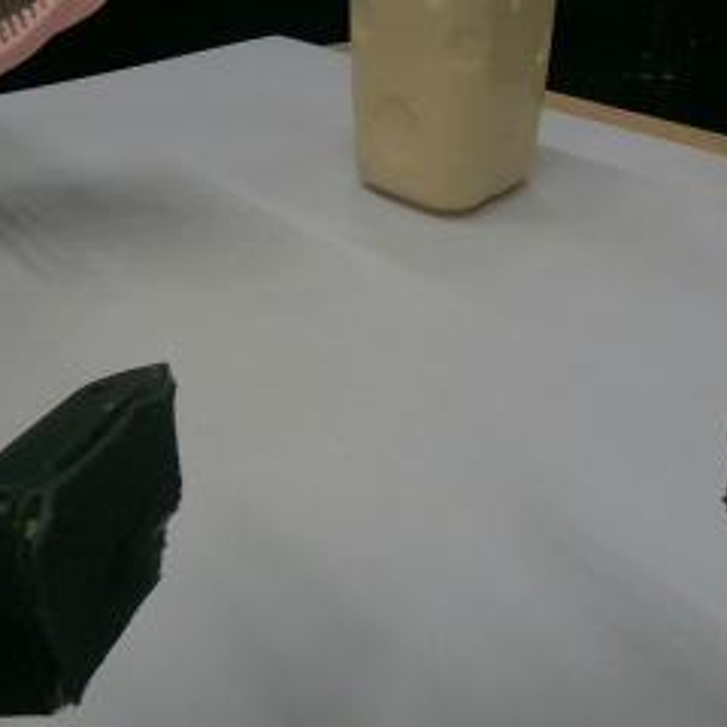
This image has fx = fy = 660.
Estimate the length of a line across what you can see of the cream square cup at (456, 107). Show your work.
True size ~ 9.4 cm
Opposite edges: (355, 107), (540, 107)
Size in pixels = 540 - 355 = 185 px
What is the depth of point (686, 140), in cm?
47.5
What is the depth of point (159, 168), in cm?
40.1
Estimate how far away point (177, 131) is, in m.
0.450
